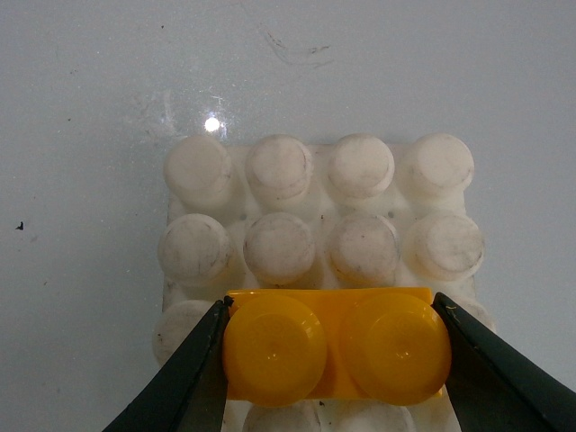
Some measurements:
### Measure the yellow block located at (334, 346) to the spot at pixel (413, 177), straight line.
Going straight from the yellow block located at (334, 346) to the spot at pixel (413, 177) covers 7.8 centimeters.

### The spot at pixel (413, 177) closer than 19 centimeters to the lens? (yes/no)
Yes.

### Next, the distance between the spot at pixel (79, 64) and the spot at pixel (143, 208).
distance from the spot at pixel (79, 64) to the spot at pixel (143, 208) is roughly 8.6 centimeters

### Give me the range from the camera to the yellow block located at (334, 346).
The camera sees the yellow block located at (334, 346) at a depth of 9.1 centimeters.

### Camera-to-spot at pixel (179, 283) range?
From where the picture was taken, the spot at pixel (179, 283) is about 13.0 centimeters away.

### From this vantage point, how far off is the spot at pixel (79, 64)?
From where the picture was taken, the spot at pixel (79, 64) is about 18.1 centimeters away.

